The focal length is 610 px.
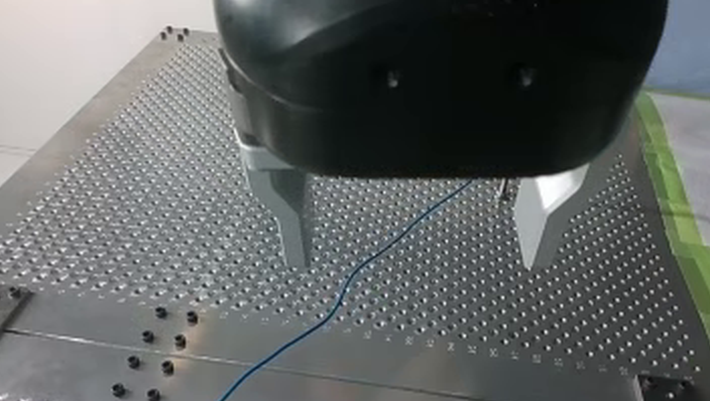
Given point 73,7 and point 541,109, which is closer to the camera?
point 541,109

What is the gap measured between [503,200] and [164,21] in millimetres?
1183

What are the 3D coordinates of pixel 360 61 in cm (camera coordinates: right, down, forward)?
(0.1, -1.8, 8.1)

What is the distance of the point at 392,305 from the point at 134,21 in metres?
1.322

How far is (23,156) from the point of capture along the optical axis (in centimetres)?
196.8

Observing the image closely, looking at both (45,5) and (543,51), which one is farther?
(45,5)

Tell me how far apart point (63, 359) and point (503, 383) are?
1.270 ft

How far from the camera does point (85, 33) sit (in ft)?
5.518

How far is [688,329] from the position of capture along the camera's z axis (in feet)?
1.977

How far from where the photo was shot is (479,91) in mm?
85

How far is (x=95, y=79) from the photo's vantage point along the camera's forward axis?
176.6 cm

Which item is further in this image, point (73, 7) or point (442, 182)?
point (73, 7)

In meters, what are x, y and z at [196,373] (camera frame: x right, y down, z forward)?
(-0.137, 0.151, 0.530)

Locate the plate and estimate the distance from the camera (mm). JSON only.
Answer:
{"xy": [138, 204], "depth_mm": 720}

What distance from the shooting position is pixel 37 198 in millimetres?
719

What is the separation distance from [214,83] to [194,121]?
0.122m

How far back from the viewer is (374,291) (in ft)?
2.049

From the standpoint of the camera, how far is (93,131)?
84.1 cm
